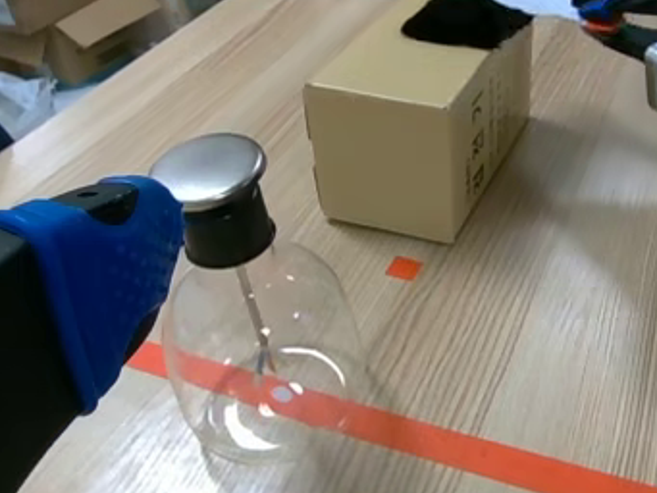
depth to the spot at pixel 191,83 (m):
0.723
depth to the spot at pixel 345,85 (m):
0.459
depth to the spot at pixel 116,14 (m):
2.271
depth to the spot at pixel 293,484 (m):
0.377
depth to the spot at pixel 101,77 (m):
2.324
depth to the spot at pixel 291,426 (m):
0.375
